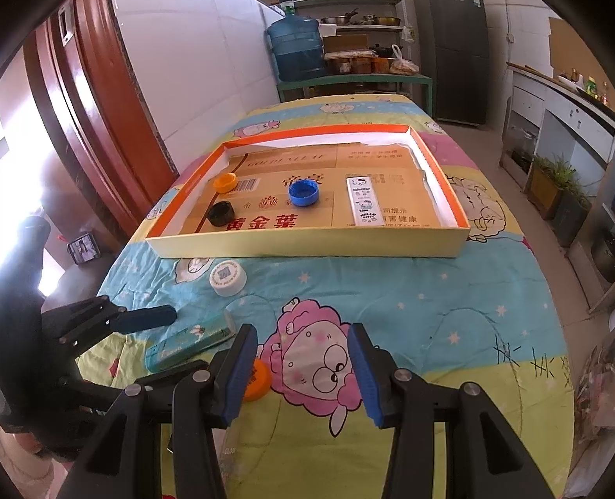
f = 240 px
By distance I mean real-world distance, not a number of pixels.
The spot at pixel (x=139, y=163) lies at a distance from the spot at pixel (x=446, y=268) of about 443 millimetres.
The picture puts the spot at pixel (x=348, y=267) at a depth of 184 millimetres.
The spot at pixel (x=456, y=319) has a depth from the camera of 139 millimetres.
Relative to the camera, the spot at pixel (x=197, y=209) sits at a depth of 280 millimetres.
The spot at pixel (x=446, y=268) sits 168 millimetres from the camera.
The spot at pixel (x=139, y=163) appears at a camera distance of 309 millimetres.
